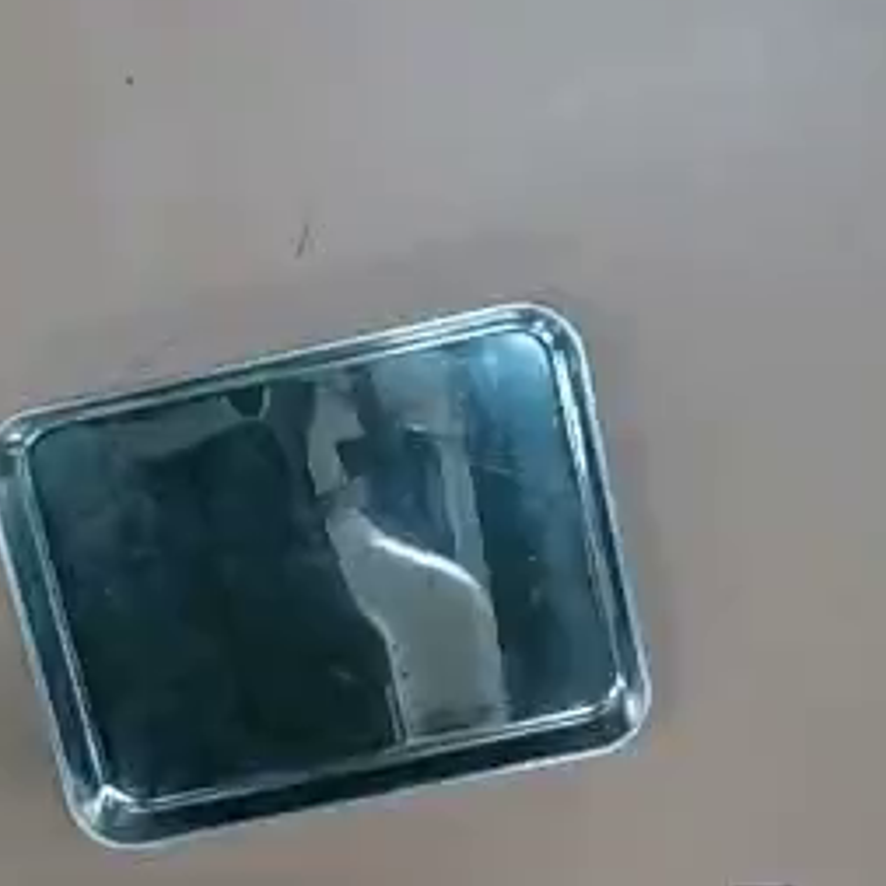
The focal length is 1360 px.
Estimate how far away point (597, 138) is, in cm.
58.4
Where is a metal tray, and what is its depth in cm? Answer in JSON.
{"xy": [316, 576], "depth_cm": 60.1}
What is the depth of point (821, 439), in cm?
60.1
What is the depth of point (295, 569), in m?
0.600
